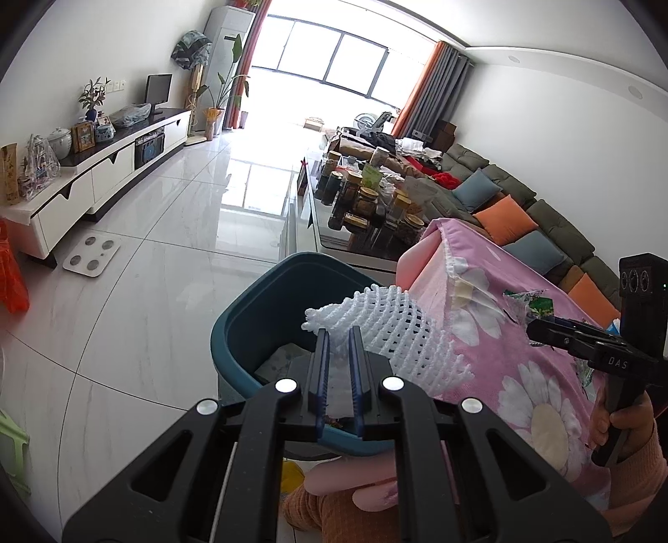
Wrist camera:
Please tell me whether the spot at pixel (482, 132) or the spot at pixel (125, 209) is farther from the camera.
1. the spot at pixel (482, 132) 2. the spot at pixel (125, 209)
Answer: 1. the spot at pixel (482, 132)
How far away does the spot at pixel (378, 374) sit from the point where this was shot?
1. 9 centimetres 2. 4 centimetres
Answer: 1. 9 centimetres
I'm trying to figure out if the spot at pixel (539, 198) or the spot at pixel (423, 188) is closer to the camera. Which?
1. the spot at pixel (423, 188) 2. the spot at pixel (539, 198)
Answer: 1. the spot at pixel (423, 188)
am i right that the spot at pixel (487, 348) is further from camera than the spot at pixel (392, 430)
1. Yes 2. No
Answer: 1. Yes
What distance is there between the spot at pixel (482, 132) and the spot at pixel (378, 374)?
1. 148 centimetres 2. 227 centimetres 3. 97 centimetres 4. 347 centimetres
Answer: 4. 347 centimetres
